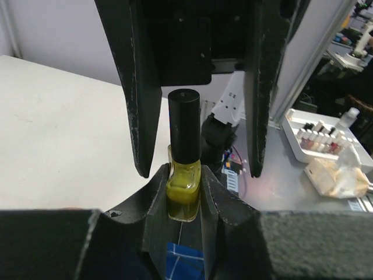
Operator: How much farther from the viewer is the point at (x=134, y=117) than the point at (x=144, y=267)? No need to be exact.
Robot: Around 47mm
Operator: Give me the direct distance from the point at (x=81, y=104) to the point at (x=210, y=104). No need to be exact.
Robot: Around 446mm
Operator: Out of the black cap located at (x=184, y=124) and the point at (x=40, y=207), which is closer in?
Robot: The black cap located at (x=184, y=124)
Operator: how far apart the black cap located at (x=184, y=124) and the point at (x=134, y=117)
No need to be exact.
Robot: Around 28mm
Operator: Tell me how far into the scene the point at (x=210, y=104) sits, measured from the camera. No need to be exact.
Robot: Around 868mm
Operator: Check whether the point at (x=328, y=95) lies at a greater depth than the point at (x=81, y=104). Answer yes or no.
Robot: Yes
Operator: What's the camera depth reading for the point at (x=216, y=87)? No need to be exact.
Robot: Around 840mm
